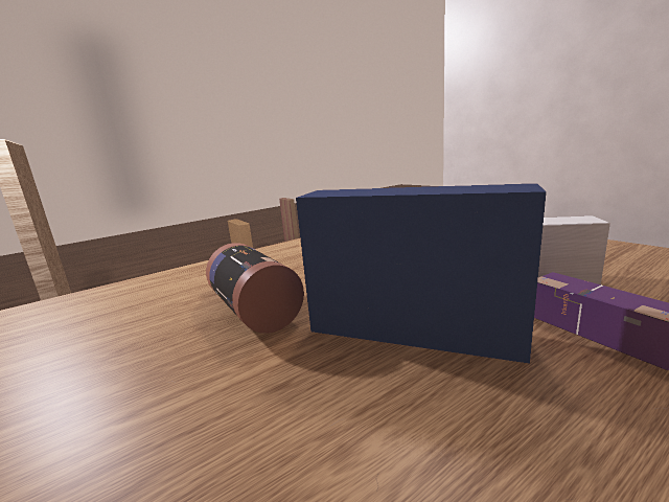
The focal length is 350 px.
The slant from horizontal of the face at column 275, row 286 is 90°.
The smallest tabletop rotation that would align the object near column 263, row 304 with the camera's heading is 32°.
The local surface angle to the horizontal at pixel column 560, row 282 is 2°.
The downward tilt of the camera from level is 17°.
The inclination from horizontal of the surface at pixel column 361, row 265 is 90°.
